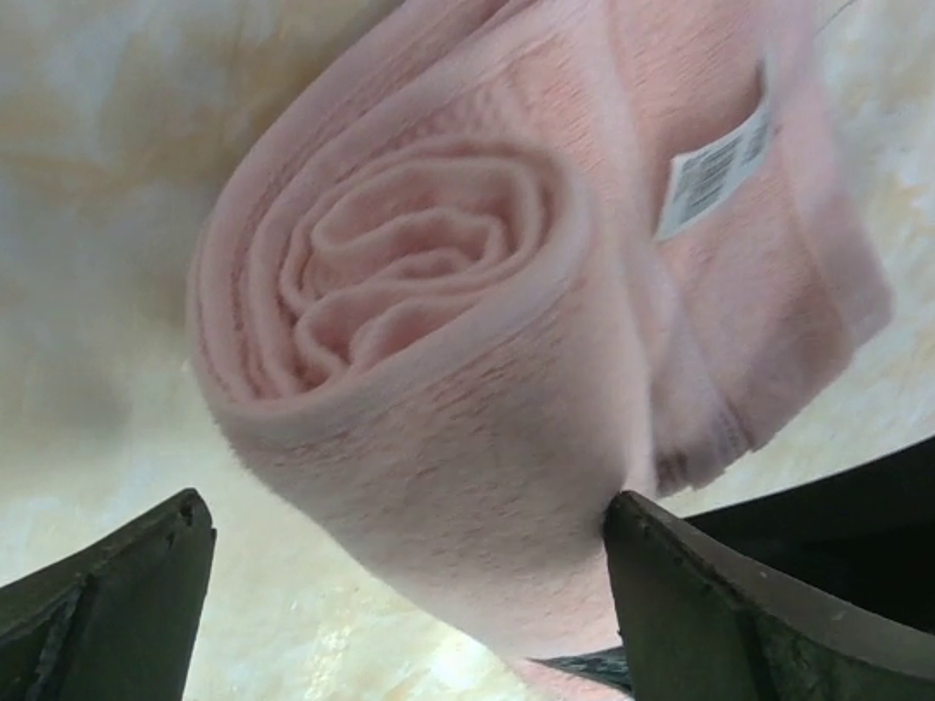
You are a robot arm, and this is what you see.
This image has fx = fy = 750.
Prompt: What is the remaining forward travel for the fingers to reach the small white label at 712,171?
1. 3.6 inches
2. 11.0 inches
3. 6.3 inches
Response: 1

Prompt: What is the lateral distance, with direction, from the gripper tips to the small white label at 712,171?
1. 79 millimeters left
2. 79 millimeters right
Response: 2

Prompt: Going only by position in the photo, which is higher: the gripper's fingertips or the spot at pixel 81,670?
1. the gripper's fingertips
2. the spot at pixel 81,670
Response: 1

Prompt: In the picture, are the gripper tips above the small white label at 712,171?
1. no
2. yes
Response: 1

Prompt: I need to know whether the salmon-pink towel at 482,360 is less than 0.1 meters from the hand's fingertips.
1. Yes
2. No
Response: 1

